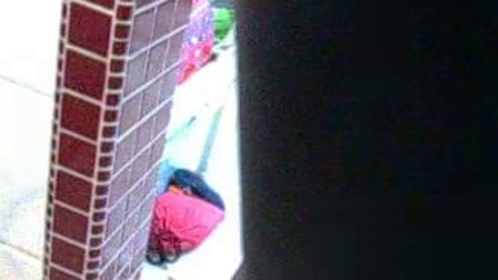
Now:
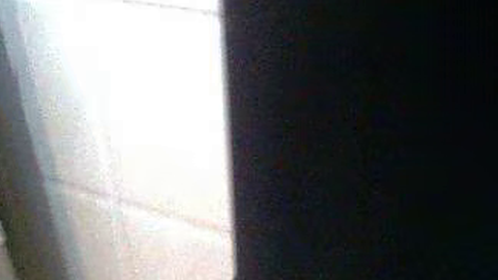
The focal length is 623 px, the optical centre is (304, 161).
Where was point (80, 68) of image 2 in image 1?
out of view
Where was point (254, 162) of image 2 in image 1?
on the gripper
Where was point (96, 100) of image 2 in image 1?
out of view
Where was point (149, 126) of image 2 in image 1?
out of view
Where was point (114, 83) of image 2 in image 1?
out of view
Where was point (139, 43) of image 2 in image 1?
out of view
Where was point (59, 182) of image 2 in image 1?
out of view
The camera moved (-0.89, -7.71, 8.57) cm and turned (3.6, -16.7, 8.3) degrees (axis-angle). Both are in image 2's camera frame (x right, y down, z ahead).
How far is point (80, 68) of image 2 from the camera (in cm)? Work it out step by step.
Match in image 1: out of view, so can't triangulate
Depth by eye: about 61.3 cm
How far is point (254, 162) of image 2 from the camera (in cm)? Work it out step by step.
Match in image 1: it moves with the camera, so can't triangulate
Depth by eye: about 6.0 cm
